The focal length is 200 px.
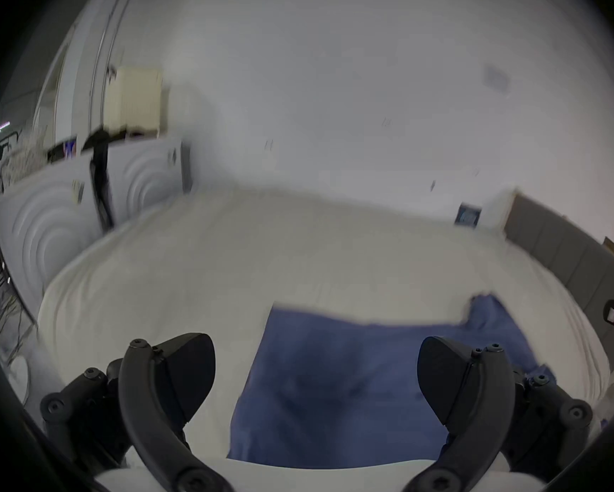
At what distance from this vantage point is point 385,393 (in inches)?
9.83

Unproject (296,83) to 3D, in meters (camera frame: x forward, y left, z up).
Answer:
(0.870, 0.074, 0.889)

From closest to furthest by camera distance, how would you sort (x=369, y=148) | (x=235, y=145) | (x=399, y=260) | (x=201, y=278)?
(x=201, y=278) < (x=399, y=260) < (x=369, y=148) < (x=235, y=145)

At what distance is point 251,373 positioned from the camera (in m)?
0.273

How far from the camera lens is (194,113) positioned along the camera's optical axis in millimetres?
1045

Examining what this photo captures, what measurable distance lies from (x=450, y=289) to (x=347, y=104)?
98.8 cm

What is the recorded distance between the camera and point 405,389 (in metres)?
0.251

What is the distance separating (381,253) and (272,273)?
0.346 m

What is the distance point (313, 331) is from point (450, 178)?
1.134m

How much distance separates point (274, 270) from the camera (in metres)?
0.501

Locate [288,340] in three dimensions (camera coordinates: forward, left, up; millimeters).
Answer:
(334, 35, -167)

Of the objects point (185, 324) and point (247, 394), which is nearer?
point (247, 394)

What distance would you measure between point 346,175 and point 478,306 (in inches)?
35.70

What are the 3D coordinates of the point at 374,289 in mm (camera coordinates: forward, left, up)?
(464, -163, -106)

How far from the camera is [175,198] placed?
0.886 m

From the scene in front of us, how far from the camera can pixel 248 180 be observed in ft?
3.949

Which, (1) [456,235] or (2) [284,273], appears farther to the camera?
(1) [456,235]

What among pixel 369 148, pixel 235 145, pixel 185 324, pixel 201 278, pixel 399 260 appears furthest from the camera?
pixel 235 145

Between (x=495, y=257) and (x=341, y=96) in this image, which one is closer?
(x=495, y=257)

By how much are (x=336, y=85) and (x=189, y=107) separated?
39.22 inches

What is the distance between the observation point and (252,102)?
37.94 inches

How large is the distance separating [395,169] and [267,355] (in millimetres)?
1064

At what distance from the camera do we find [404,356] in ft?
1.005
